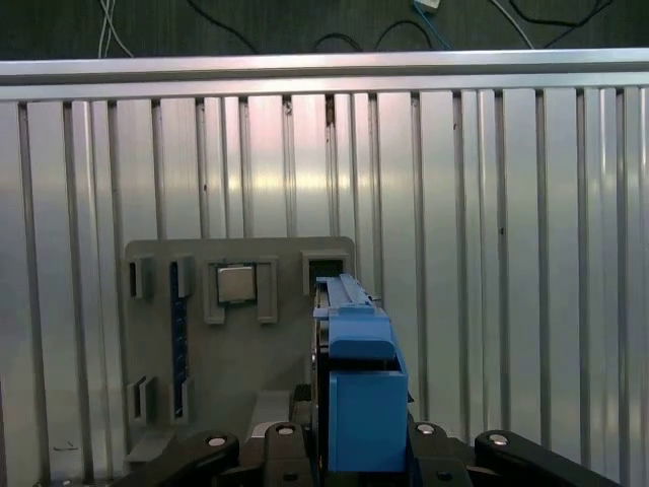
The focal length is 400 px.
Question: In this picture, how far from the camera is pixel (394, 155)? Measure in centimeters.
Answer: approximately 37.8 cm

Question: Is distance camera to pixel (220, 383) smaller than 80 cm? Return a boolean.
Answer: true

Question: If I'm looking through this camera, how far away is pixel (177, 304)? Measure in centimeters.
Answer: approximately 34.5 cm

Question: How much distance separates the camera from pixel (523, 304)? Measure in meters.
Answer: approximately 0.386 m

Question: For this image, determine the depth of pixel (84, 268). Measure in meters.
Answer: approximately 0.369 m

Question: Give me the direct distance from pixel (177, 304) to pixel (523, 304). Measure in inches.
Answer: approximately 12.6 in

